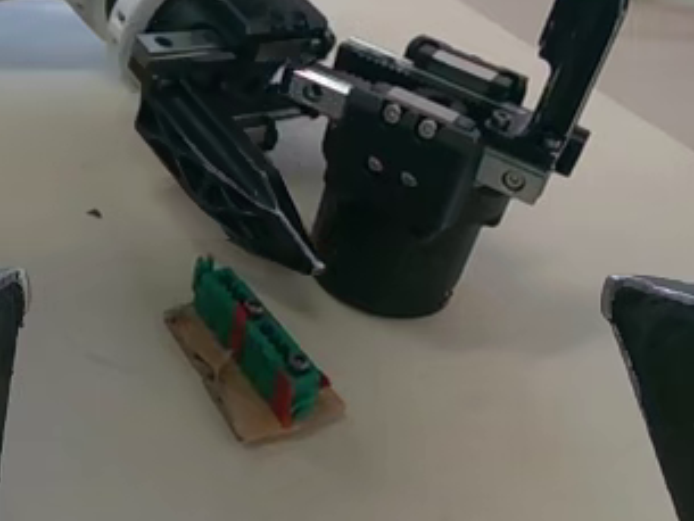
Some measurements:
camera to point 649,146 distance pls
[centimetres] 41.4 centimeters.
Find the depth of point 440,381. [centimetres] 24.9 centimeters.
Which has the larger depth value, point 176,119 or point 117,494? Point 176,119.
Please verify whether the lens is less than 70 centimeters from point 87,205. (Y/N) Y.
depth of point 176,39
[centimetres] 26.6 centimeters.
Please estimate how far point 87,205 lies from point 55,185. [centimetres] 1.3 centimeters.
